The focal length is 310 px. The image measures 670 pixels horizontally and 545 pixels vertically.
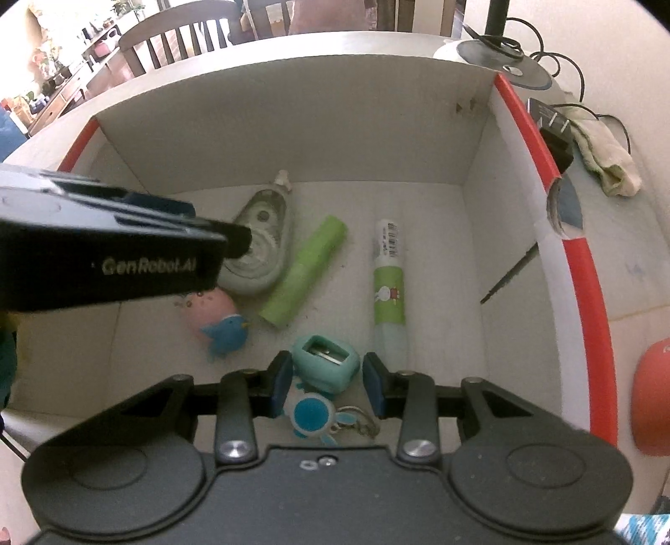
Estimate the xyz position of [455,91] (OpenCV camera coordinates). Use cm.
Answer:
(7.5, -11.6, 14.8)

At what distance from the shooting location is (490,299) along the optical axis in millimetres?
171

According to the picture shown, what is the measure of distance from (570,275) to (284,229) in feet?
0.541

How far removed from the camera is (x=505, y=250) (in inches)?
5.85

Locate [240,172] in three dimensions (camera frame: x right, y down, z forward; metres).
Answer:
(-0.068, -0.089, 0.226)

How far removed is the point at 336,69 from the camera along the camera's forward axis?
14.7cm

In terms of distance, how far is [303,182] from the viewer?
0.234 m

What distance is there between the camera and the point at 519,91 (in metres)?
0.237

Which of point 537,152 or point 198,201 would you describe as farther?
point 198,201

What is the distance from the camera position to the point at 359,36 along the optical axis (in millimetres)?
345

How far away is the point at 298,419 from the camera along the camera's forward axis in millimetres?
152

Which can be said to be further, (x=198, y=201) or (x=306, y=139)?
(x=198, y=201)

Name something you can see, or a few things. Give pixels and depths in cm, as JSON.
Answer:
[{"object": "teal pencil sharpener", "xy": [325, 369], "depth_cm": 15.4}, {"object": "open cardboard box", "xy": [293, 125], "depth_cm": 18.6}]

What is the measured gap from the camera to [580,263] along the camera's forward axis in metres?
0.085

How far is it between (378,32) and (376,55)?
0.335 m

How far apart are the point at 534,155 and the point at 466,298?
104mm

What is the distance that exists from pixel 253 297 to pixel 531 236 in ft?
0.535

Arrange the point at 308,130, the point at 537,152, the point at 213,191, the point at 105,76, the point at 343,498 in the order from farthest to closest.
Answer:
1. the point at 105,76
2. the point at 213,191
3. the point at 308,130
4. the point at 537,152
5. the point at 343,498
